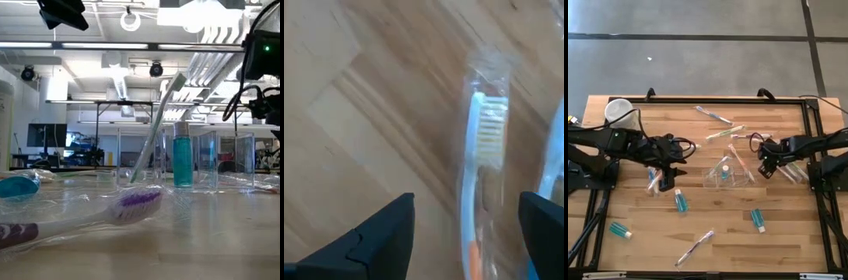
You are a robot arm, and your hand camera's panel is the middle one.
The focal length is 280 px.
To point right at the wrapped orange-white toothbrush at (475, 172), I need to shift 0.1 inches to the right and 0.2 inches up.
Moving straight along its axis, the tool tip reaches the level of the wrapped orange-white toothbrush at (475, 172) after 0.6 inches.
